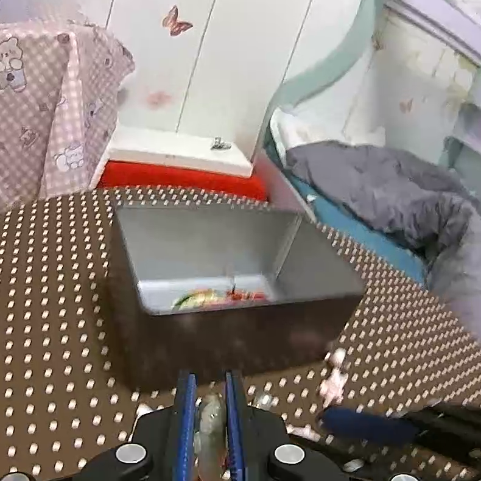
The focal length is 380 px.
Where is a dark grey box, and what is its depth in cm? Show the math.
Location: (165, 251)
Edges: (224, 206), (250, 372)
Size in the image = √((250 − 224)² + (372 − 206)²) = 168 px
Real size ≈ 10.9 cm
Distance from the camera = focal length × real size / size in the image = 380 × 10.9 / 168 = 24.7 cm
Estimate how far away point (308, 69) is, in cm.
140.2
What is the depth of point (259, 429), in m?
0.09
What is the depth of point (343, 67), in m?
1.39
